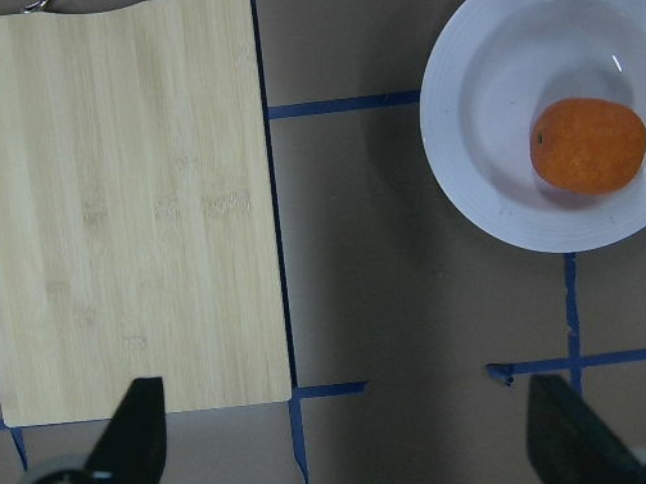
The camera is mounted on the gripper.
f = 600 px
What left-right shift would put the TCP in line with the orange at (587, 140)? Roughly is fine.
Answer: About 19 cm right, I think.
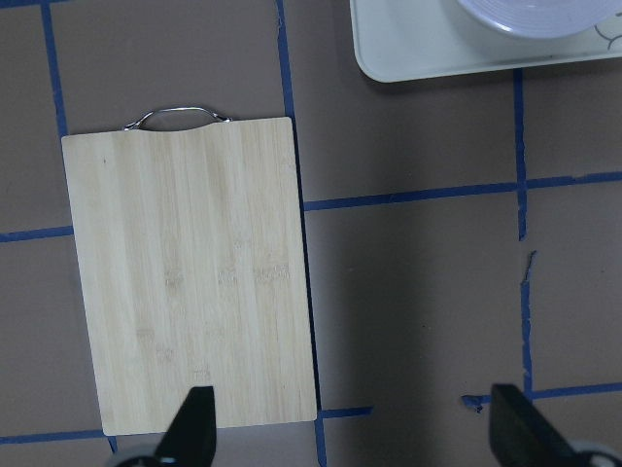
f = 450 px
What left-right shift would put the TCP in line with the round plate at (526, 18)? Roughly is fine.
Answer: About 20 cm right, I think.
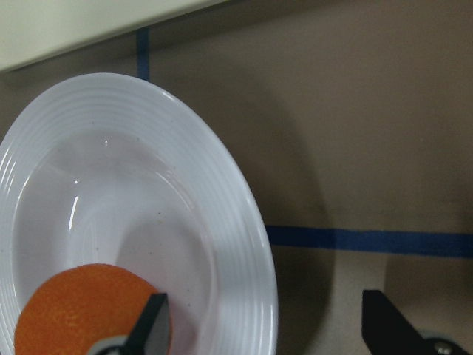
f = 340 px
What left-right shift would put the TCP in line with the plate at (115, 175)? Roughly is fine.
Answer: About 9 cm left, I think.
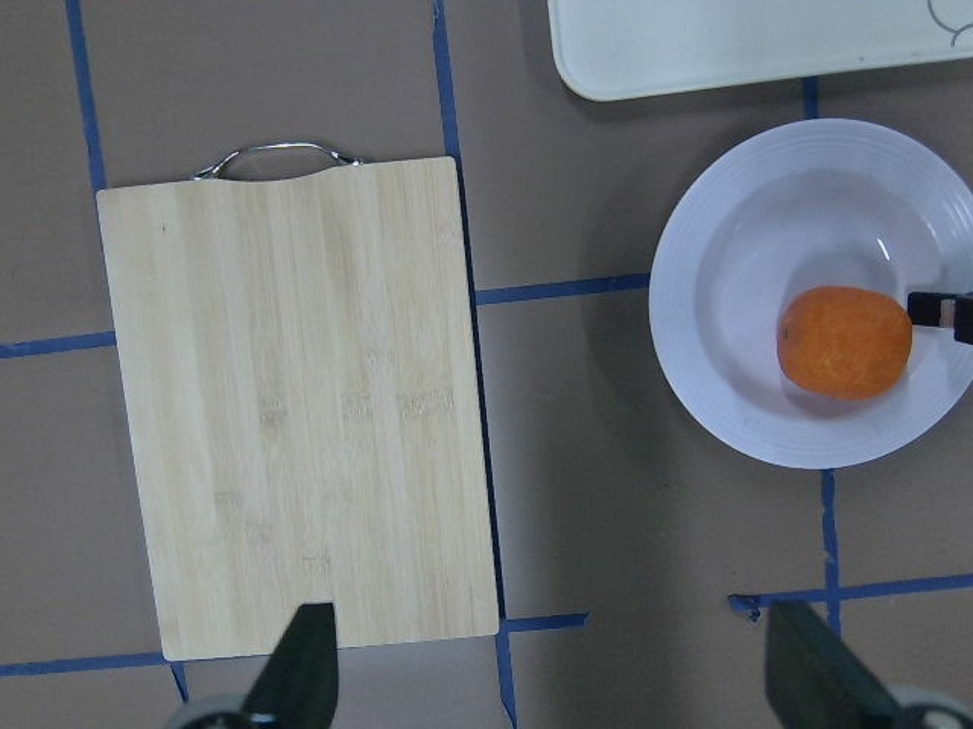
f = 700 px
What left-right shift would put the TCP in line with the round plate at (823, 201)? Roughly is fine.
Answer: About 20 cm right, I think.
